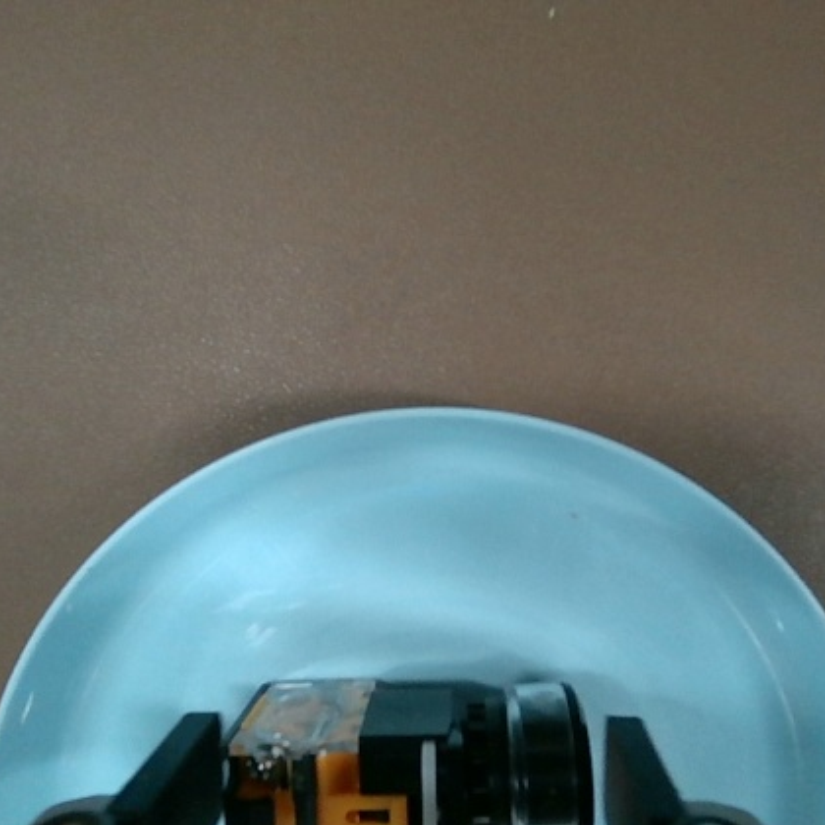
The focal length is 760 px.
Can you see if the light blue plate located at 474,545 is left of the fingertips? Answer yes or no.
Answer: No
